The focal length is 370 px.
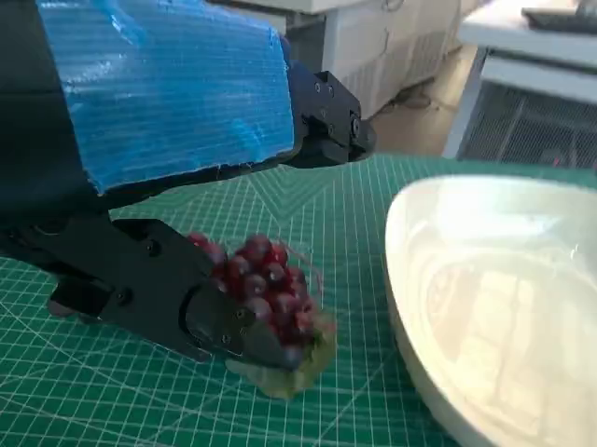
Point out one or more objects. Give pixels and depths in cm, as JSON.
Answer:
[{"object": "white plate", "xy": [494, 307], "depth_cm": 26.8}]

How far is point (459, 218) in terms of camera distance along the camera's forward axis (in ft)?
1.007

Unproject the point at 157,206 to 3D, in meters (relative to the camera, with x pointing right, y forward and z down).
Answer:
(-0.132, 0.345, -0.018)

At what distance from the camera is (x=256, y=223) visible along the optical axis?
33.5 cm

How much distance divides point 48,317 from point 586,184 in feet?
1.740

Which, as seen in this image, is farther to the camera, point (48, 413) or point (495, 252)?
point (495, 252)

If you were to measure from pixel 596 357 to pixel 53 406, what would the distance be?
335 millimetres

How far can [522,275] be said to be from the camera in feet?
0.972

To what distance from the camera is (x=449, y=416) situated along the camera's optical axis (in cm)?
16.9

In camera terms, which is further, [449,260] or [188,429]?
[449,260]

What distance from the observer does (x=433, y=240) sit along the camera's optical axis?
303 mm

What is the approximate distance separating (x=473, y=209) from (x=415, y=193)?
0.063 metres

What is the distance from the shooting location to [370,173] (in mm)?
422

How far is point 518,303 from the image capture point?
27.3 centimetres

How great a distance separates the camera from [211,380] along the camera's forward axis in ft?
0.717

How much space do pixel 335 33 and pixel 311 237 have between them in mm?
1241

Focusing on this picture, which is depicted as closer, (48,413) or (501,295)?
(48,413)

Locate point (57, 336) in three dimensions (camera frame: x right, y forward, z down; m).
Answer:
(-0.155, 0.234, 0.072)
